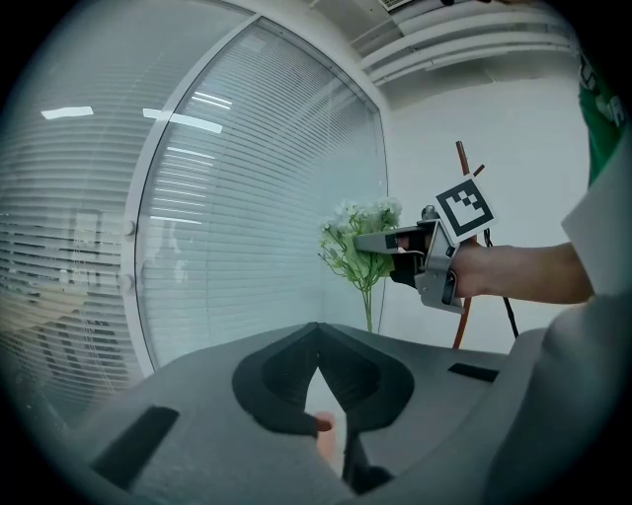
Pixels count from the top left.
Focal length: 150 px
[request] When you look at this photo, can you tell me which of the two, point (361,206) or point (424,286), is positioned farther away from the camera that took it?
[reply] point (361,206)
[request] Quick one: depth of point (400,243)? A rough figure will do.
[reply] 0.18 meters
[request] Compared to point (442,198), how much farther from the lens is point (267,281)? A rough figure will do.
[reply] 0.28 meters
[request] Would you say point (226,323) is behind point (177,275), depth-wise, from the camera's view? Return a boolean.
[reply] true
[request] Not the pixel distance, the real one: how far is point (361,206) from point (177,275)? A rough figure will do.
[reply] 0.40 meters
